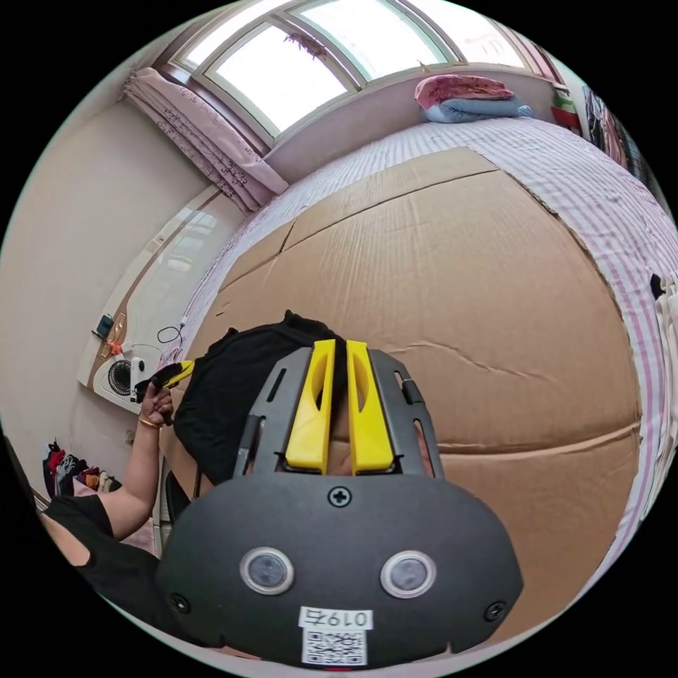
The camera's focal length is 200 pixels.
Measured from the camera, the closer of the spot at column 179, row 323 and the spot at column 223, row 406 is the spot at column 223, row 406.
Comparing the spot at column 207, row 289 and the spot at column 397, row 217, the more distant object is the spot at column 207, row 289.
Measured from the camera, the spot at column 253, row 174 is 1.7 m away.
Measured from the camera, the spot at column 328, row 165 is 1.6 m away.
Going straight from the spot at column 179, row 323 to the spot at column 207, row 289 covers 0.4 m.
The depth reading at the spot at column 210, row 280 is 1.5 m.
